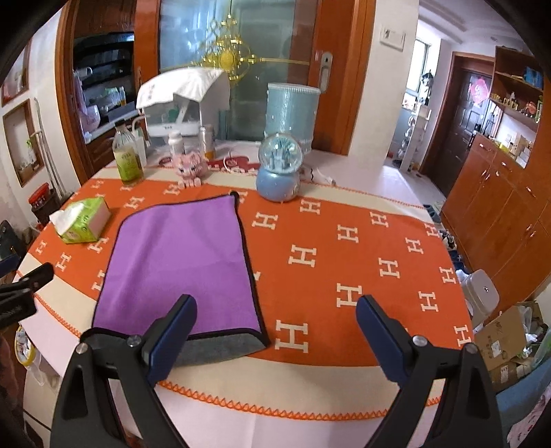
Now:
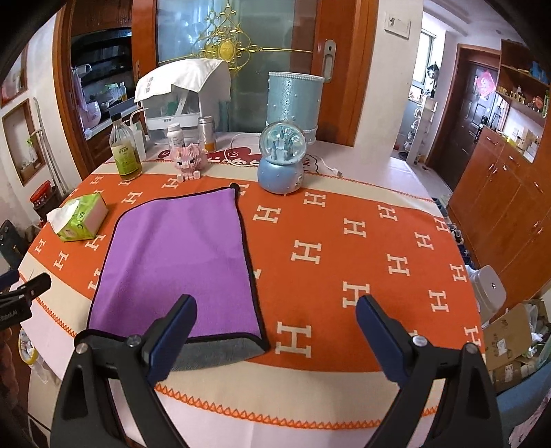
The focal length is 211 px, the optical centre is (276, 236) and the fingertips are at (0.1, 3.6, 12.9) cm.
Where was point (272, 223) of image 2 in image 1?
[270, 229]
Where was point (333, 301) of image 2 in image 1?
[328, 301]
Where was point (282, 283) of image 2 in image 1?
[280, 284]
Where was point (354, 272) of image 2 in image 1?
[347, 274]
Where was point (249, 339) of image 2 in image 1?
[250, 335]
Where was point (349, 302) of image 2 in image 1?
[343, 302]
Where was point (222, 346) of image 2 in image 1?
[225, 342]
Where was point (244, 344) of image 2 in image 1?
[246, 339]
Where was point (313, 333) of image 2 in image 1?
[310, 330]
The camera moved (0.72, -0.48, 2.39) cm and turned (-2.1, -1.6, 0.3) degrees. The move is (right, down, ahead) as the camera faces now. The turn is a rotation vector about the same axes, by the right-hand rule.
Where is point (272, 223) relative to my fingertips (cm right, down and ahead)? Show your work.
Match in image 1: (270, 229)
Lens distortion: small
Corrected for the turn = (270, 229) rotated by (2.1, 1.6, -0.3) degrees = (276, 221)
Shift in x = 276 − 272 = 4 px, too small to triangulate
Estimated depth ≈ 39.0 cm
Right of the camera = (x − centre x) × depth ÷ focal length = (272 − 276) × 39.0 ÷ 211 = -0.7 cm
Down from the camera = (y − centre y) × depth ÷ focal length = (223 − 236) × 39.0 ÷ 211 = -2.4 cm
Offset = (right, down, depth) − fingertips = (-0.7, -2.4, 39.0) − (0.1, 3.6, 12.9) = (-0.8, -6.0, 26.1) cm
Between the fingers? no
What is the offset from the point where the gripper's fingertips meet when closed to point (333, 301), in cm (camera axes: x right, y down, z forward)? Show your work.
Match in image 1: (328, 301)
Lens distortion: small
Corrected for the turn = (328, 301) rotated by (2.1, 1.6, -0.3) degrees = (334, 293)
Shift in y = 293 − 301 = -8 px, too small to triangulate
Estimated depth ≈ 29.1 cm
Right of the camera ≈ 8.4 cm
Down from the camera ≈ 9.4 cm
Offset = (right, down, depth) − fingertips = (8.4, 9.4, 29.1) − (0.1, 3.6, 12.9) = (8.3, 5.8, 16.2) cm
Between the fingers? no
